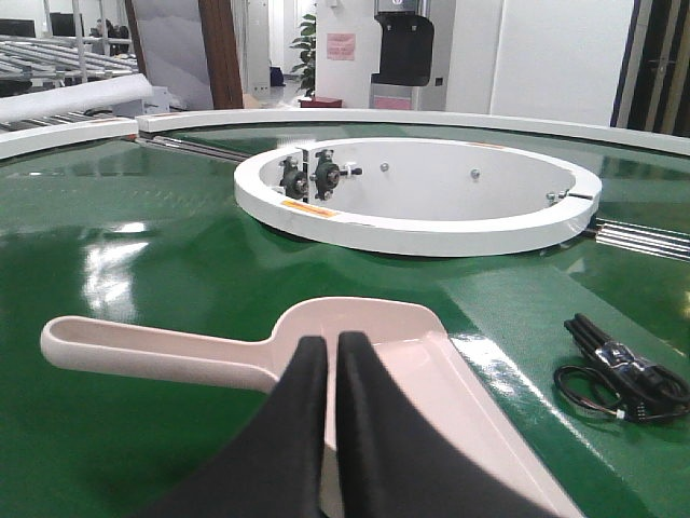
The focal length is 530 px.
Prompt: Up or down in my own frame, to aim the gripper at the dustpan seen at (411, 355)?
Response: down

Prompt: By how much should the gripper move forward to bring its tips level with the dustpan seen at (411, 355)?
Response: 0.267m

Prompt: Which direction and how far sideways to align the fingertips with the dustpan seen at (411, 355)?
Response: right by 0.071m

